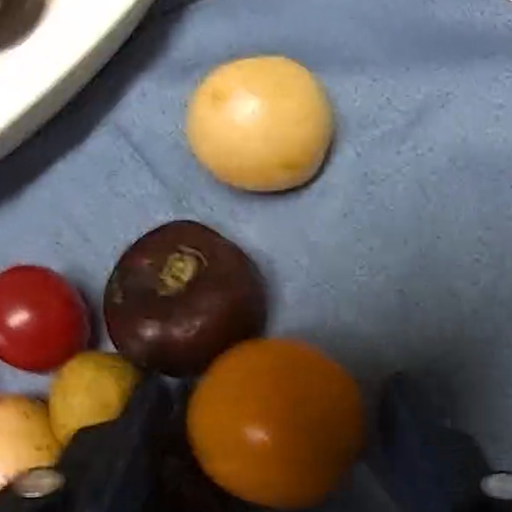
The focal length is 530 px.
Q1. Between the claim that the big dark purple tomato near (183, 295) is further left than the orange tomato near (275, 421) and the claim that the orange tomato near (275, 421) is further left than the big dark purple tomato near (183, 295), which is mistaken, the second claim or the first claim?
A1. the second claim

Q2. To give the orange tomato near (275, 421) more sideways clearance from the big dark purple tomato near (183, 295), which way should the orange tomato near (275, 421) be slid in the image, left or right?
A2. right

